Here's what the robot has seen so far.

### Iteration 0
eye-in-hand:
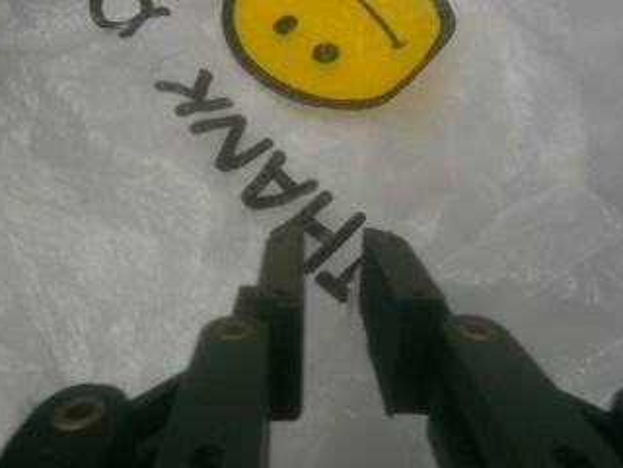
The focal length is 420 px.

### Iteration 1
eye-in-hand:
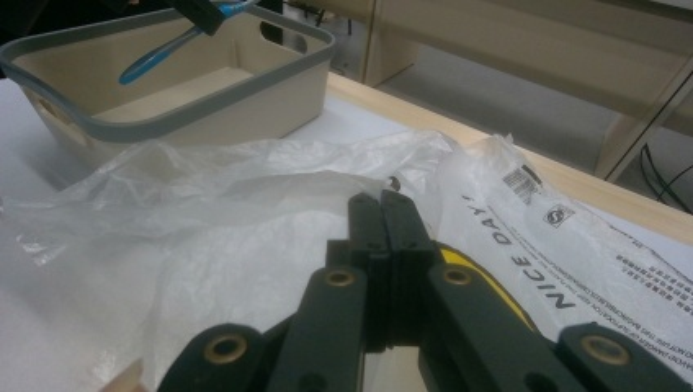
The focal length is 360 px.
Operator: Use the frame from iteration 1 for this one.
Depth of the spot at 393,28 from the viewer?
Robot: 169.1 centimetres
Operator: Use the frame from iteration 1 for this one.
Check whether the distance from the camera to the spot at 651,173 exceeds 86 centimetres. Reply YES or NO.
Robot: YES
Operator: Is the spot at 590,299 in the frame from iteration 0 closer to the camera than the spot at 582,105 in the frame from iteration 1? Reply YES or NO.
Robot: YES
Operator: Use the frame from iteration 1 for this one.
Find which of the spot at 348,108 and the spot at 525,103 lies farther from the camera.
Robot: The spot at 525,103
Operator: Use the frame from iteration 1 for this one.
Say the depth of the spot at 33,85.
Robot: 27.8 centimetres
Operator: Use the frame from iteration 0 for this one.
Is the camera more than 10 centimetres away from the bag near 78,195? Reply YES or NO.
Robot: YES
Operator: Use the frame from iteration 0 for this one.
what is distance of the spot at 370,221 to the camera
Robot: 17.0 centimetres
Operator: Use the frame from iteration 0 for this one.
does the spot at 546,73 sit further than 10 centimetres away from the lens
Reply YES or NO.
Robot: YES
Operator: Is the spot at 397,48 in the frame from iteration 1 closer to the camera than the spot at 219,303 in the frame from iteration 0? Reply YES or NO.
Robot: NO
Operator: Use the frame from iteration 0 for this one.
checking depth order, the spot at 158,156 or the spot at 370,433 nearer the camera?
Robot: The spot at 370,433
